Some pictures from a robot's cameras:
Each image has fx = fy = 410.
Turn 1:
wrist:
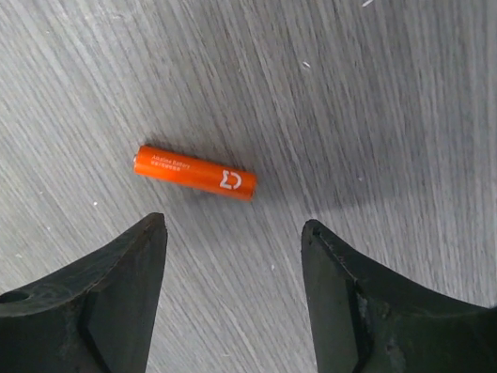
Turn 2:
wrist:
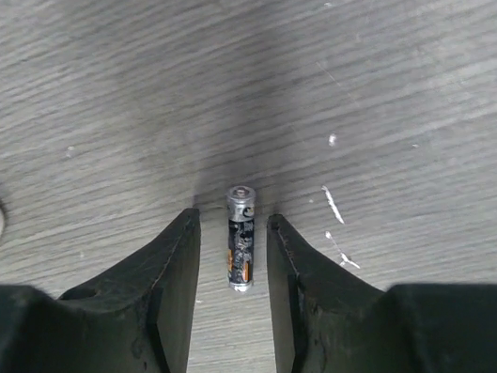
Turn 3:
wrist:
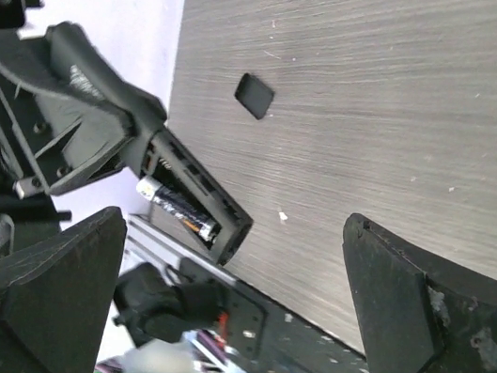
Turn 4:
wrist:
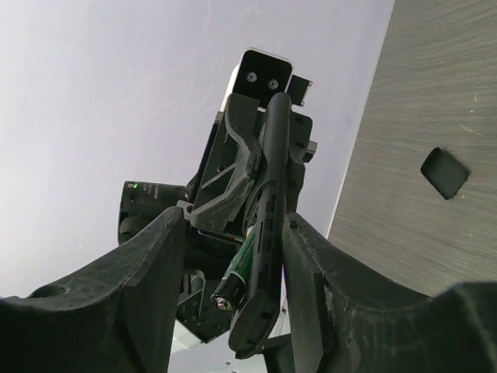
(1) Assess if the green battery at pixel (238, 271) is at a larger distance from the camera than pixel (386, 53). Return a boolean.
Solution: False
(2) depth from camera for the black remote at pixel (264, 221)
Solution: 158 mm
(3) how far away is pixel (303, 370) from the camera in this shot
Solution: 98 mm
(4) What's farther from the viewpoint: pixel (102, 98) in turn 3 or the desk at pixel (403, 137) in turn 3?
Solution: The desk at pixel (403, 137) in turn 3
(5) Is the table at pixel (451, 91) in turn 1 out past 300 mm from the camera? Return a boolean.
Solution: False
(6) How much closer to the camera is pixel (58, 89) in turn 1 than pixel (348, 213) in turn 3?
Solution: 284 mm
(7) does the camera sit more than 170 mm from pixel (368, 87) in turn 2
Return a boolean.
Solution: False
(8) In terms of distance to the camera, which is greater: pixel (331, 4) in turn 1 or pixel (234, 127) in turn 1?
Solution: Pixel (234, 127) in turn 1
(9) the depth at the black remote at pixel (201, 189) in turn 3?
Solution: 178 mm
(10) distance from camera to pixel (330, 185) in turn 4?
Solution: 773 mm
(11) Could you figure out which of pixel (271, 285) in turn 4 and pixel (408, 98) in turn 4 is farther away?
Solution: Pixel (408, 98) in turn 4
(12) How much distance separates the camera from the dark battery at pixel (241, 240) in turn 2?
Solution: 148 mm
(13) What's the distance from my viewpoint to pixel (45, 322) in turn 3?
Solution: 91 mm
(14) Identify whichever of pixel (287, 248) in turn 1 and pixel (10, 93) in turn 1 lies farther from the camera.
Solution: Pixel (287, 248) in turn 1
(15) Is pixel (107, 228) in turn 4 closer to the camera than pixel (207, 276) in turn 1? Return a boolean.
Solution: False
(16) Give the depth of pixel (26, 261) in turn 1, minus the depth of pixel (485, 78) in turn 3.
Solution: -145 mm
